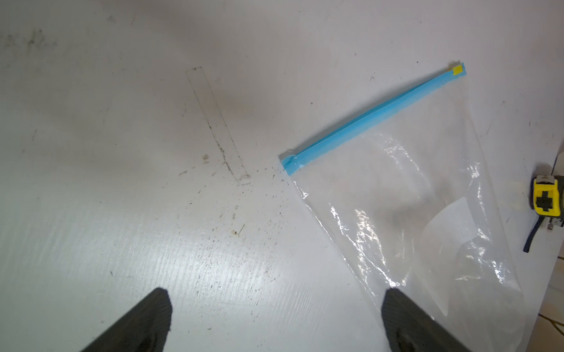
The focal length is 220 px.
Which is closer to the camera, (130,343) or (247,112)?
(130,343)

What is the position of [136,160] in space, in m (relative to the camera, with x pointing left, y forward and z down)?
(0.100, 0.145, -0.010)

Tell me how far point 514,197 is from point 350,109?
0.383m

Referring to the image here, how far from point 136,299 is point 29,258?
68 mm

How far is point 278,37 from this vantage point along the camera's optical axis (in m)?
0.174

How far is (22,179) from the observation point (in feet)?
0.404

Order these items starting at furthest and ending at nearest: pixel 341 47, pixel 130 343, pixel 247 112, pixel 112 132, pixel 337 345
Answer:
1. pixel 337 345
2. pixel 341 47
3. pixel 247 112
4. pixel 112 132
5. pixel 130 343

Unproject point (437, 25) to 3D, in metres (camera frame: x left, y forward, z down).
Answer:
(-0.173, 0.247, -0.157)

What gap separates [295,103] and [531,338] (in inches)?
29.98

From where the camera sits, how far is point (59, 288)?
13.7 cm

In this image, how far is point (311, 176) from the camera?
20.3 centimetres

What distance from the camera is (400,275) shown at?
277 mm

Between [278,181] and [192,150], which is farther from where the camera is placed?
[278,181]

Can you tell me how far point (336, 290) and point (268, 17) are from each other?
0.253 m

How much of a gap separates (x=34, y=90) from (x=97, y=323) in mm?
147

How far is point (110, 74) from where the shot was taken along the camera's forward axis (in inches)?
5.27

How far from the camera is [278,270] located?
203 mm

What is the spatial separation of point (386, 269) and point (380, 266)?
11 mm

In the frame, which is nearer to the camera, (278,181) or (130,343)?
(130,343)

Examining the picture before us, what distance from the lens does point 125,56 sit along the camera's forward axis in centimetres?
13.6

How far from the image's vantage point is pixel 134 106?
0.141 m

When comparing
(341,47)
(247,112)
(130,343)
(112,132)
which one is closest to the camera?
(130,343)

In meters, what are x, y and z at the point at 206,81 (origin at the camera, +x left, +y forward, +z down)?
(0.056, 0.156, -0.064)
